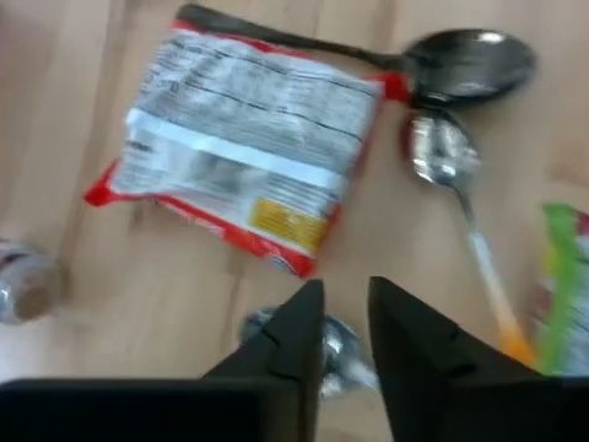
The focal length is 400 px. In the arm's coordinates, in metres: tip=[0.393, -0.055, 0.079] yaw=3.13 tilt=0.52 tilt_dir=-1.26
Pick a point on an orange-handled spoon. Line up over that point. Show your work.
Orange-handled spoon: at (453, 184)
Spot straight below the gripper: (365, 288)
Error right in the image ≈ 0.043 m
Error up in the image ≈ 0.050 m
Image right, in the arm's axes = (cos(yaw), sin(yaw)) = (cos(3.13), sin(3.13)) = (-1.000, 0.012)
Image up, in the arm's axes = (-sin(yaw), cos(yaw)) = (-0.012, -1.000)
Move = error right × image right + error up × image up = 0.043 × (-1.000, 0.012) + 0.050 × (-0.012, -1.000) = (-0.044, -0.049) m
Goal = tip + move = (0.393, -0.055) + (-0.044, -0.049) = (0.349, -0.104) m
Length of the move = √((-0.044)² + (-0.049)²) = 0.066 m
Already lined up (within 0.02 m)? 0.066 ≥ 0.02, so no
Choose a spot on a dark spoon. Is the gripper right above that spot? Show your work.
Dark spoon: at (468, 68)
Spot straight below the gripper: (365, 288)
Error right in the image ≈ 0.051 m
Error up in the image ≈ 0.101 m
Image right, in the arm's axes = (cos(yaw), sin(yaw)) = (cos(3.13), sin(3.13)) = (-1.000, 0.012)
Image up, in the arm's axes = (-sin(yaw), cos(yaw)) = (-0.012, -1.000)
Move = error right × image right + error up × image up = 0.051 × (-1.000, 0.012) + 0.101 × (-0.012, -1.000) = (-0.052, -0.100) m
Goal = tip + move = (0.393, -0.055) + (-0.052, -0.100) = (0.341, -0.155) m
Length of the move = √((-0.052)² + (-0.100)²) = 0.113 m
Lined up (within 0.02 m)? 0.113 ≥ 0.02, so no
